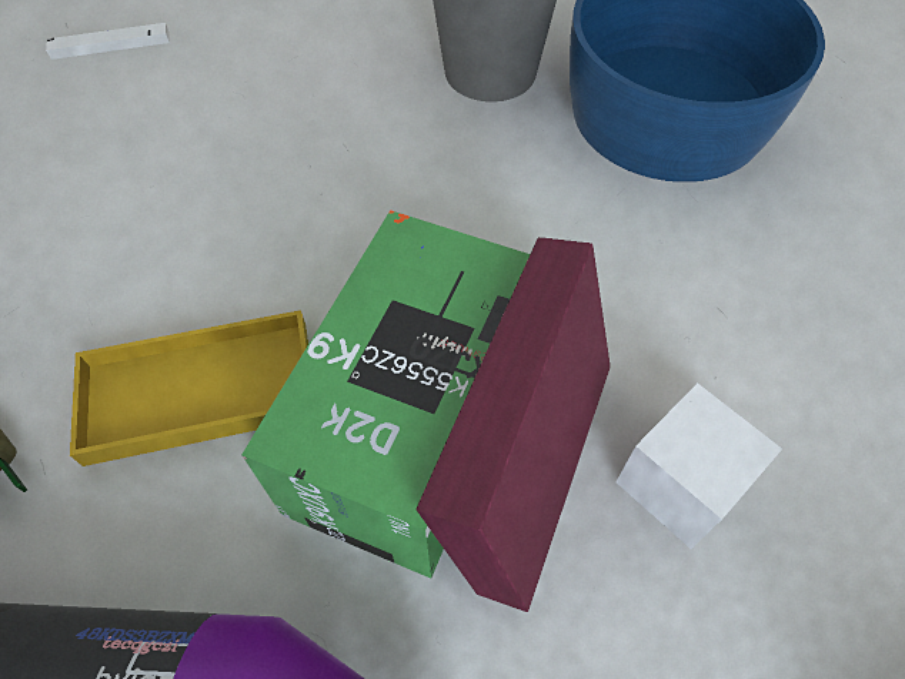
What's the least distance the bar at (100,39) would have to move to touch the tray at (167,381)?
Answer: 8.6 inches
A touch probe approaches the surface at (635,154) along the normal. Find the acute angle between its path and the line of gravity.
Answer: 79 deg
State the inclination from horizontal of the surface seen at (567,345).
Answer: 74 deg
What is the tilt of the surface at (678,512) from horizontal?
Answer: 90 deg
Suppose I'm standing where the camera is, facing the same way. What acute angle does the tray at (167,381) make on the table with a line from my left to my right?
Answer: 13 deg
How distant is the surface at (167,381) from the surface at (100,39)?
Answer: 9.4 inches
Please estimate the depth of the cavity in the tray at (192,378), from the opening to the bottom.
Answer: 0.4 inches
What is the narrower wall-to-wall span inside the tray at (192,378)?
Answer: 1.7 inches
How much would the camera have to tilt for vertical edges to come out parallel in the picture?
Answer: 58 deg
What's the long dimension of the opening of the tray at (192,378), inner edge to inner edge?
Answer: 3.5 inches
